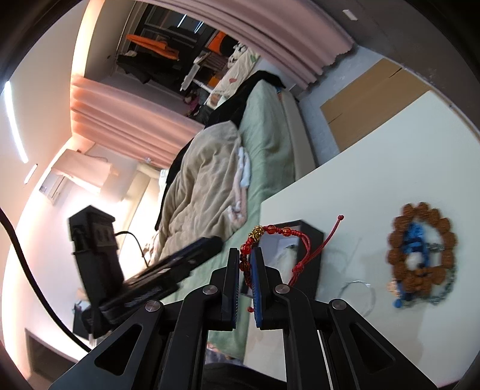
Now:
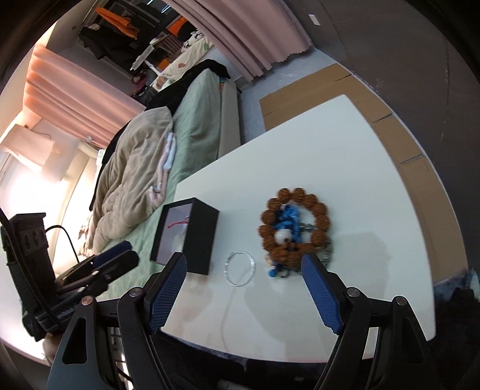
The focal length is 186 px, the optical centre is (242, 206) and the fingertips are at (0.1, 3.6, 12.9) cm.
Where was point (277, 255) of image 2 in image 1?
[411, 284]
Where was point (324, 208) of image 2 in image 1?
[448, 223]
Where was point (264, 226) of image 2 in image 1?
[394, 251]
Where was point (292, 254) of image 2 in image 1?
[425, 281]
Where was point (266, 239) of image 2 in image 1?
[397, 267]
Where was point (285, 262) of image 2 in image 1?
[418, 291]
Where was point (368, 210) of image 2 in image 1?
out of view
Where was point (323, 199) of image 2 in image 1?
[446, 213]
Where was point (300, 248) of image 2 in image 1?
[430, 272]
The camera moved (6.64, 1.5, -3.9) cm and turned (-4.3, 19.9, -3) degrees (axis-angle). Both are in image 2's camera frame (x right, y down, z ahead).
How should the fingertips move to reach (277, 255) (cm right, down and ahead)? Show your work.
Match in image 1: (411, 284)
Lens distortion: too large to triangulate
Depth by eye ≈ 19.0 cm
Right of the camera ≈ 3.7 cm
Down from the camera ≈ 5.2 cm
From the fingertips = (right, down, depth) − fingertips = (3.7, 5.2, 19.0) − (0.1, 3.6, 12.9) = (3.6, 1.6, 6.1) cm
Between the fingers? no
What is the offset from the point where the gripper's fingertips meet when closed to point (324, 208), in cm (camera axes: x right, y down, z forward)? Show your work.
Match in image 1: (448, 223)
Lens distortion: too large to triangulate
Depth by eye ≈ 19.3 cm
Right of the camera ≈ 9.1 cm
Down from the camera ≈ 0.2 cm
From the fingertips = (right, down, depth) − fingertips = (9.1, 0.2, 19.3) − (0.1, 3.6, 12.9) = (9.0, -3.4, 6.4) cm
Between the fingers? no
